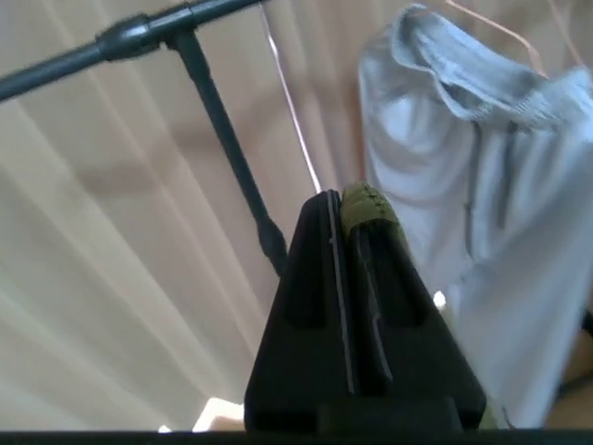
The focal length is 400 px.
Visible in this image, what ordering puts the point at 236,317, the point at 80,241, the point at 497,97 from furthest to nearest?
the point at 236,317
the point at 80,241
the point at 497,97

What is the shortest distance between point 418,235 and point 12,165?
632mm

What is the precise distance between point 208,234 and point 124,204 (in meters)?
0.151

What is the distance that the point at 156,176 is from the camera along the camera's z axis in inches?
25.34

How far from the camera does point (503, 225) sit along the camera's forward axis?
47.9 centimetres

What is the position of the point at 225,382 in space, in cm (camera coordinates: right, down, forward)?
(-18.0, 40.7, 102.2)

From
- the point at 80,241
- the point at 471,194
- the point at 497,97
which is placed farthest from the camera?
the point at 80,241

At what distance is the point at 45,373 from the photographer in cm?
81.4

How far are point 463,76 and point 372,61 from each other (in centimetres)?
22.2

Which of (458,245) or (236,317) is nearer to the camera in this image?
(458,245)

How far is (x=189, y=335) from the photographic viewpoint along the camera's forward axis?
878 millimetres

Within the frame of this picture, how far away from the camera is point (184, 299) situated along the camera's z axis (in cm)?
81.5

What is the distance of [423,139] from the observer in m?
0.549

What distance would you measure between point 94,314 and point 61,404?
0.288 meters

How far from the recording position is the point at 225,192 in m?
0.704

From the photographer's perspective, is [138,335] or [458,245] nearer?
[458,245]

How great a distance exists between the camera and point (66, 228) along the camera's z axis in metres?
0.648

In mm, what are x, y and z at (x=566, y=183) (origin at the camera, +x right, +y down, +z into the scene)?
(264, -38, 379)

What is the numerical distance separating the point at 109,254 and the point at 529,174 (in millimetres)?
647

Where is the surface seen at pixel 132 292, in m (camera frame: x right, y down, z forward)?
(-0.309, 0.131, 0.763)

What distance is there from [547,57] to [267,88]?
1.828ft

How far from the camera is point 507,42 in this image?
0.705 metres

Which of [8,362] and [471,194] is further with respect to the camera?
[8,362]
